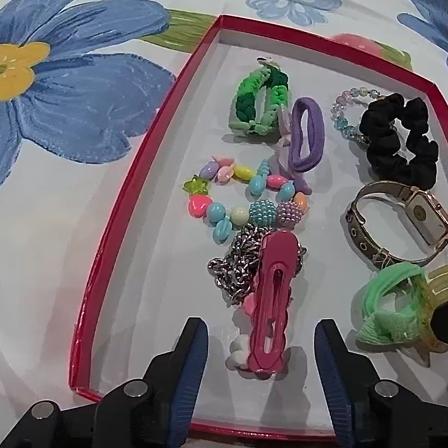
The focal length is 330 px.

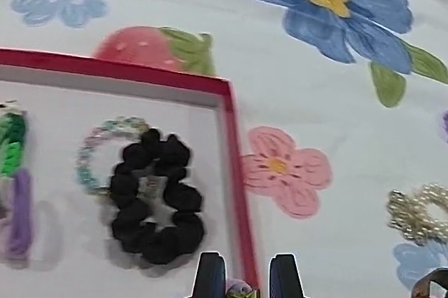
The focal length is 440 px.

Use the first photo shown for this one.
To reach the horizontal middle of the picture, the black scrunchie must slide left.
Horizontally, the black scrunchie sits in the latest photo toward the left.
